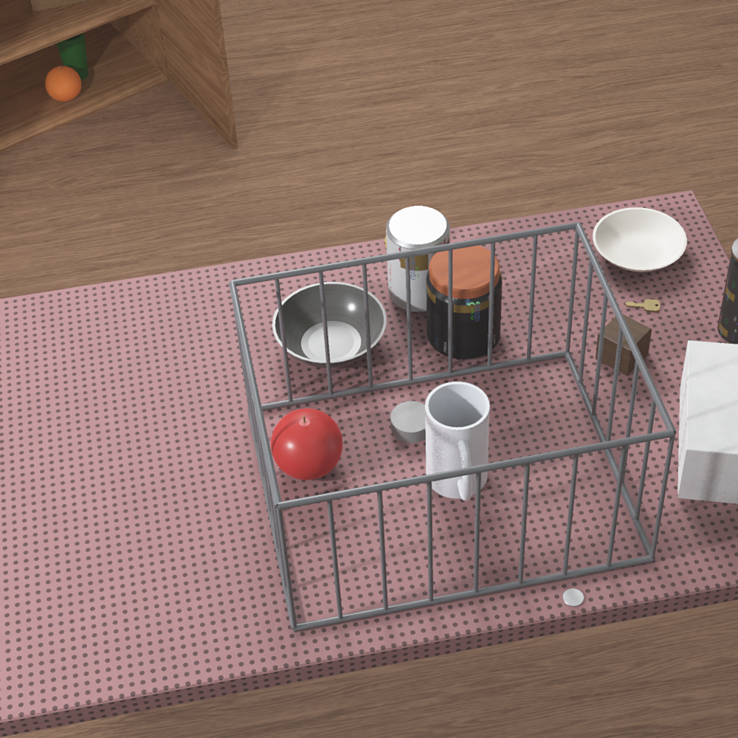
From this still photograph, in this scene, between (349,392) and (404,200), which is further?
(404,200)

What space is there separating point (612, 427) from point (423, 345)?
247 millimetres

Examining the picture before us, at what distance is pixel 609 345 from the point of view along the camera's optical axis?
1.70 metres

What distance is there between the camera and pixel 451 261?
1.59m

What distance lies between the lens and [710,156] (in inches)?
122.85

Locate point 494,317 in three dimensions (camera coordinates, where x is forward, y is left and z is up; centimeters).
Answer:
(171.2, -14.3, 5.8)

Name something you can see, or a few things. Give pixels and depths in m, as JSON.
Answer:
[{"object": "coin", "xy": [573, 597], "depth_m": 1.513}, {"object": "mug", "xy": [457, 441], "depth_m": 1.539}]

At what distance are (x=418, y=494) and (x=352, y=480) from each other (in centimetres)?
7.4

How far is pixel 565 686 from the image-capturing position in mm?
2279

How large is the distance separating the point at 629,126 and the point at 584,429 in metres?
1.67

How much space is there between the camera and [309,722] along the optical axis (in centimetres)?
225.4

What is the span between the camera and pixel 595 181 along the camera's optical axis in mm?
3078

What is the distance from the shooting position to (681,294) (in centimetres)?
180.6

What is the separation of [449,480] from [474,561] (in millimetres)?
130

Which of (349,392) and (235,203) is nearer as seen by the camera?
(349,392)

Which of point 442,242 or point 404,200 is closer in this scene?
point 442,242

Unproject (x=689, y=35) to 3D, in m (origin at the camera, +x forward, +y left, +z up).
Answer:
(3.413, -0.727, 0.755)

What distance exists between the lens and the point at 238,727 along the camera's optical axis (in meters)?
2.25
